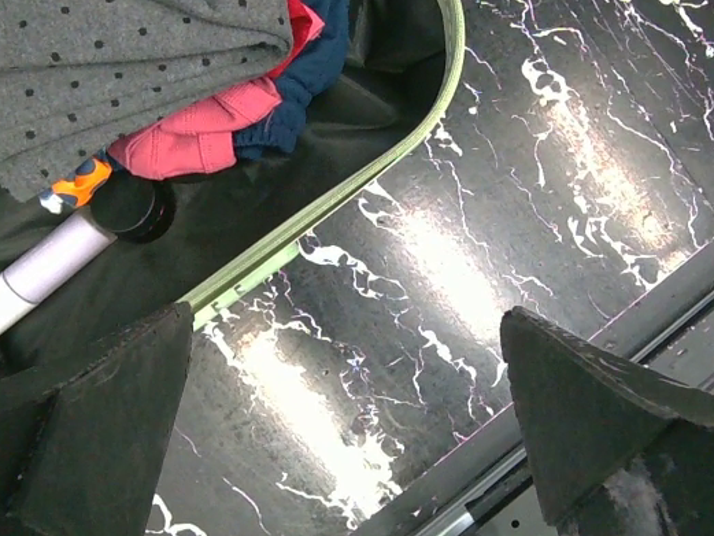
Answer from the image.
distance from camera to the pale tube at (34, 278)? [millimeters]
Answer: 351 millimeters
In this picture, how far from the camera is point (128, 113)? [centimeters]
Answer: 26 centimeters
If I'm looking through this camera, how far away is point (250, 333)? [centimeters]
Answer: 39 centimeters
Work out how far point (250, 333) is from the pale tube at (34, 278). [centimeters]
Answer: 15 centimeters
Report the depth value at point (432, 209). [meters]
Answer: 0.41 meters
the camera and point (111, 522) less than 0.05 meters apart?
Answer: Nope
